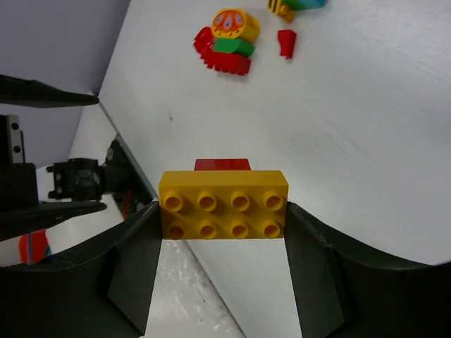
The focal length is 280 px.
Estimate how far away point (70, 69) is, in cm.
66.8
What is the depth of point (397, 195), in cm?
27.4
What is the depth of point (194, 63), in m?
0.469
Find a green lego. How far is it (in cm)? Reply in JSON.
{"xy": [230, 46], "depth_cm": 37.4}
